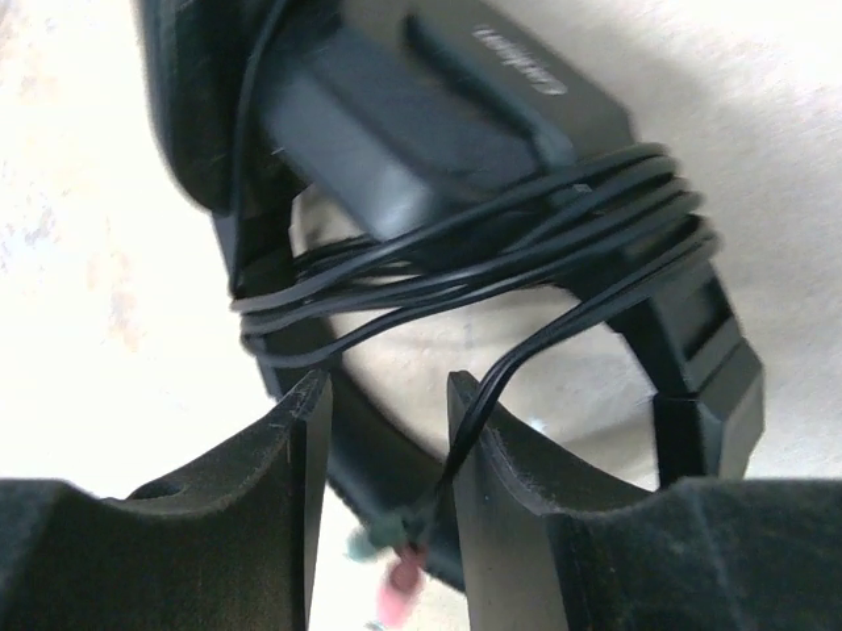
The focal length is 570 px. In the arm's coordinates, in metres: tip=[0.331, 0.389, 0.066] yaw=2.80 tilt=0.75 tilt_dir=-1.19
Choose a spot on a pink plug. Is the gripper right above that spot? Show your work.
Pink plug: pixel (405, 571)
Spot straight below the gripper: (470, 323)
Offset right in the image ≈ 0.018 m, after correcting for the viewing angle (in raw pixels, the point is left of the landing spot)
Offset up in the image ≈ -0.036 m
Image right, in the arm's axes = (cos(yaw), sin(yaw)) = (cos(2.80), sin(2.80)) = (-0.942, 0.335)
Image up, in the arm's axes = (-sin(yaw), cos(yaw)) = (-0.335, -0.942)
Move = offset right × image right + offset up × image up = 0.018 × (-0.942, 0.335) + (-0.036) × (-0.335, -0.942) = (-0.005, 0.040) m
Goal = tip + move = (0.331, 0.389) + (-0.005, 0.040) = (0.326, 0.429) m
Length of the move = √((-0.005)² + 0.040²) = 0.040 m
Lined up (within 0.02 m)? 0.040 ≥ 0.02, so no
